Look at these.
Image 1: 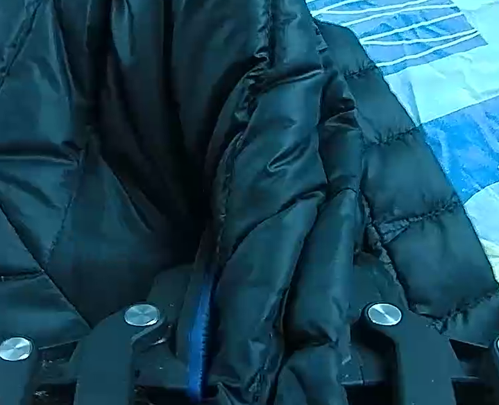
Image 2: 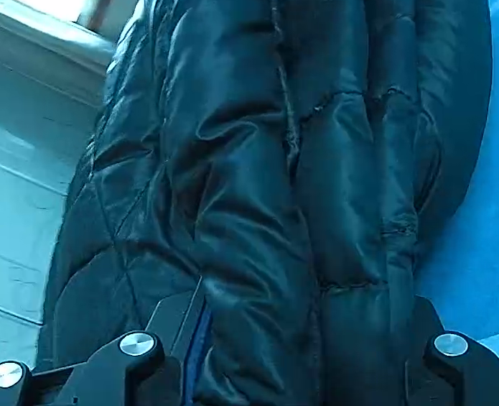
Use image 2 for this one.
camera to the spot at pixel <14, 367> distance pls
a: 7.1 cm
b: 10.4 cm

a: 7.1 cm

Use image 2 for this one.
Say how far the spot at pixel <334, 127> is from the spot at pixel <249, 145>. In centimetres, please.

2.1 cm

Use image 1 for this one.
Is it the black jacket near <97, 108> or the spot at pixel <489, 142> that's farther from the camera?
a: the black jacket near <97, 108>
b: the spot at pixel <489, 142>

b: the spot at pixel <489, 142>

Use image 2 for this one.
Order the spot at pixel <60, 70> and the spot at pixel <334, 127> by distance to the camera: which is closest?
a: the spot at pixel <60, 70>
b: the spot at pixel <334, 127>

b: the spot at pixel <334, 127>

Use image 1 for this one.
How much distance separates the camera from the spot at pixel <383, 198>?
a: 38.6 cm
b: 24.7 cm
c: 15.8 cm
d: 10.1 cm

c: 15.8 cm

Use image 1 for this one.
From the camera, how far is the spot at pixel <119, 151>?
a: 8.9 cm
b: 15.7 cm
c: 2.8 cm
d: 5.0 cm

b: 15.7 cm

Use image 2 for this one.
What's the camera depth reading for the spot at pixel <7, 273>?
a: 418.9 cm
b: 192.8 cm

b: 192.8 cm

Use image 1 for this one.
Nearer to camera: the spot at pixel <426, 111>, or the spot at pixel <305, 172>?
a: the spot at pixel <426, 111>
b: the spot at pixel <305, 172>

b: the spot at pixel <305, 172>

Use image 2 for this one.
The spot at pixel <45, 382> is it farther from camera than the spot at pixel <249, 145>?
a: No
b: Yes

a: No

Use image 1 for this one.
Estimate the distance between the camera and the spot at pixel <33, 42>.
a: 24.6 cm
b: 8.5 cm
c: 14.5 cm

c: 14.5 cm

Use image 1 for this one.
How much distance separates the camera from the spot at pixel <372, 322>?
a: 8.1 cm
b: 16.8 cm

a: 8.1 cm

